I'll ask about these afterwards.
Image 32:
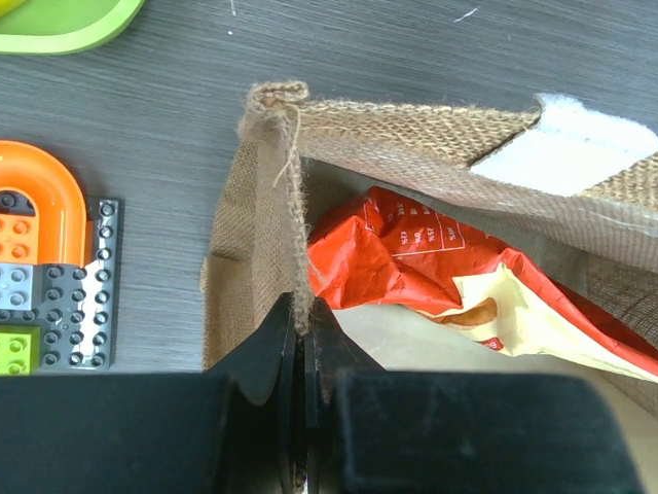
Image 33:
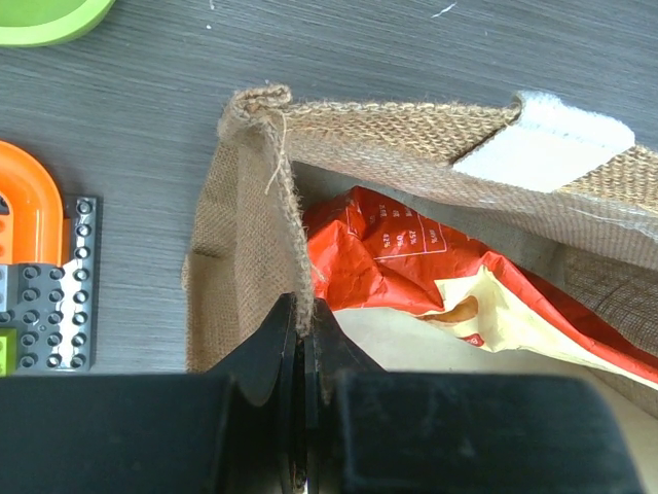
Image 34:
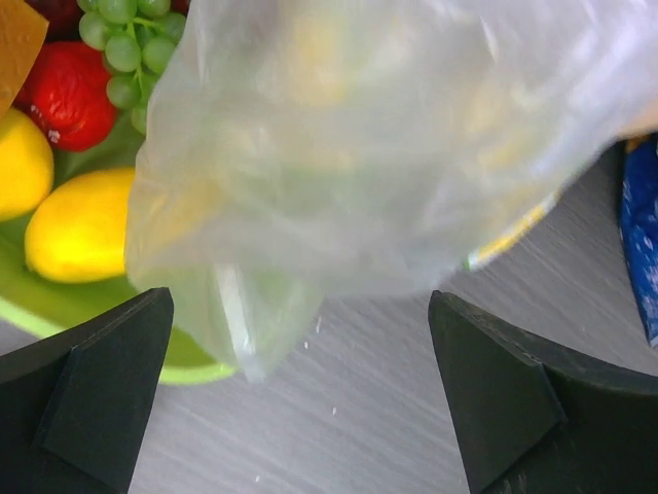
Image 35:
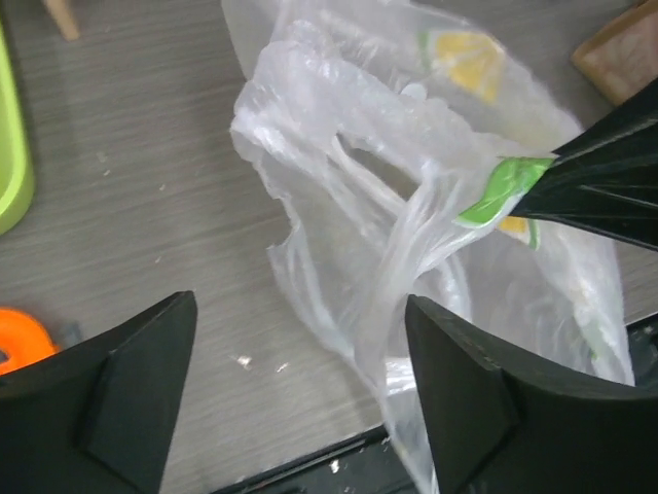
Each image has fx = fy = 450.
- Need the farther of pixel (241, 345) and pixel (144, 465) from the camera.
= pixel (241, 345)
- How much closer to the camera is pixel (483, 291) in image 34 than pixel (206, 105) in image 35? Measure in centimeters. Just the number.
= 9
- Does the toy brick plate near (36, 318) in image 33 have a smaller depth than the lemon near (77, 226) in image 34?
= No
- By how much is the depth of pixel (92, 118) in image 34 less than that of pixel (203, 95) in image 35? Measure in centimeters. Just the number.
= 22
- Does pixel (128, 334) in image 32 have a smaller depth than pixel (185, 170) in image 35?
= Yes
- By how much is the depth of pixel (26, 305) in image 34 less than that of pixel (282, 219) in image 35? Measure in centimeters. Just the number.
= 24
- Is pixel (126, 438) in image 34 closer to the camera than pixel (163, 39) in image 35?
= Yes
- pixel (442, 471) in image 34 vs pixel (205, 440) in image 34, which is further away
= pixel (442, 471) in image 34
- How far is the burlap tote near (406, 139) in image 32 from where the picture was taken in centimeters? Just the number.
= 14
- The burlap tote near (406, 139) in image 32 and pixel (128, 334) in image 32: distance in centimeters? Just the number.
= 28
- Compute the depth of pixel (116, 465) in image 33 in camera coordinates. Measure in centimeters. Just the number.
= 3
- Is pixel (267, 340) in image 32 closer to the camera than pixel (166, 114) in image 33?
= Yes
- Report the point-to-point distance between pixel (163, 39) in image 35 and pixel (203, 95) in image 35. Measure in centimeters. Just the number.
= 8
